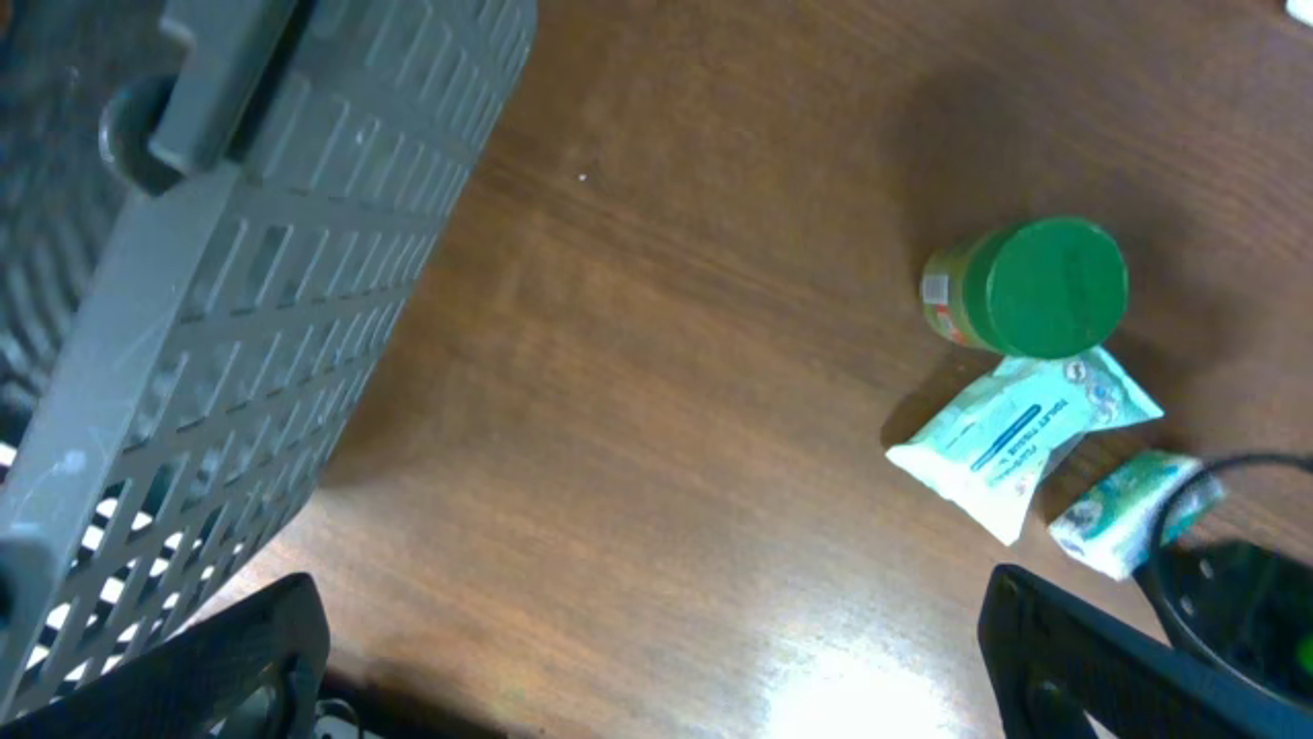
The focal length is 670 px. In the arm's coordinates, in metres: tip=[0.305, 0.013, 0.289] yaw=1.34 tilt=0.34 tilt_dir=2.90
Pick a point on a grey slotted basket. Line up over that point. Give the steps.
Grey slotted basket: pixel (226, 267)
Going straight down, the gripper lands at: (657, 371)
Error right in the picture ≈ -0.108 m
Error up in the picture ≈ 0.051 m
Picture right, in the arm's axes = (cos(yaw), sin(yaw)) = (cos(1.34), sin(1.34)) = (0.229, 0.973)
Picture up, in the arm's axes = (-sin(yaw), cos(yaw)) = (-0.973, 0.229)
Move = error right × picture right + error up × picture up = -0.108 × (0.229, 0.973) + 0.051 × (-0.973, 0.229) = (-0.074, -0.093) m
Goal = tip + move = (0.305, 0.013) + (-0.074, -0.093) = (0.231, -0.080) m
Length of the move = √((-0.074)² + (-0.093)²) = 0.119 m
Lined up already (within 0.02 m)? 0.119 ≥ 0.02, so no
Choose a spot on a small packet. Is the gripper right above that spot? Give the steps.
Small packet: pixel (1119, 512)
Going straight down, the gripper lands at: (657, 371)
Error right in the picture ≈ 0.261 m
Error up in the picture ≈ -0.074 m
Picture right, in the arm's axes = (cos(yaw), sin(yaw)) = (cos(1.34), sin(1.34)) = (0.229, 0.973)
Picture up, in the arm's axes = (-sin(yaw), cos(yaw)) = (-0.973, 0.229)
Move = error right × picture right + error up × picture up = 0.261 × (0.229, 0.973) + (-0.074) × (-0.973, 0.229) = (0.132, 0.237) m
Goal = tip + move = (0.305, 0.013) + (0.132, 0.237) = (0.437, 0.250) m
Length of the move = √(0.132² + 0.237²) = 0.271 m
Lined up (within 0.02 m)? 0.271 ≥ 0.02, so no
